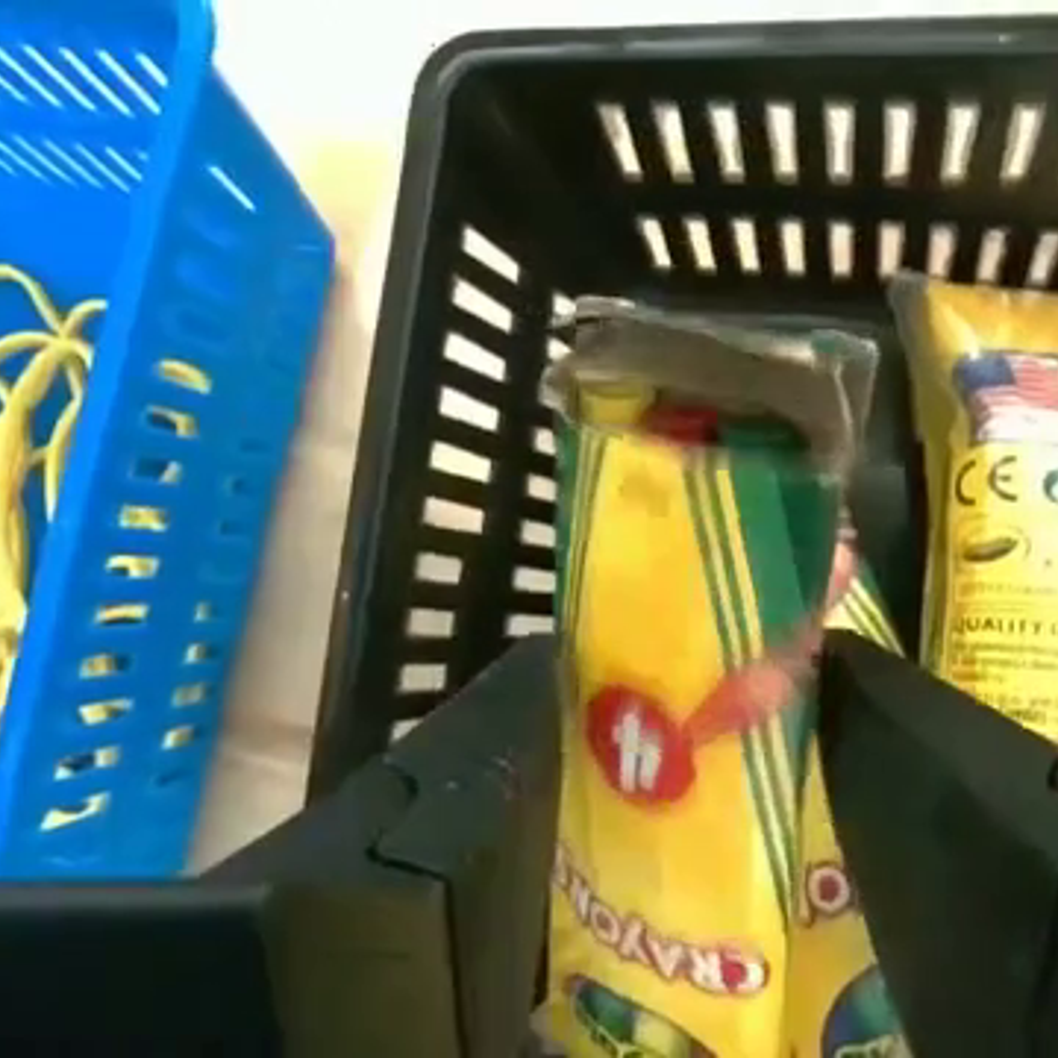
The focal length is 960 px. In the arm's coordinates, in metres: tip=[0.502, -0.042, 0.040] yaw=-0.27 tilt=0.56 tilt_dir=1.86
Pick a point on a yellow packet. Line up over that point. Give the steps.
Yellow packet: at (683, 733)
Going straight down, the gripper lands at: (709, 687)
Offset right in the image ≈ 0.000 m
Offset up in the image ≈ -0.004 m
Image right, in the arm's axes = (cos(yaw), sin(yaw)) = (cos(-0.27), sin(-0.27)) = (0.964, -0.267)
Image up, in the arm's axes = (-sin(yaw), cos(yaw)) = (0.267, 0.964)
Move = offset right × image right + offset up × image up = 0.000 × (0.964, -0.267) + (-0.004) × (0.267, 0.964) = (-0.001, -0.004) m
New position = tip + move = (0.502, -0.042) + (-0.001, -0.004) = (0.501, -0.046) m
Length of the move = √((-0.001)² + (-0.004)²) = 0.004 m
Lined up to begin with (within 0.02 m)? 0.004 < 0.02, so yes
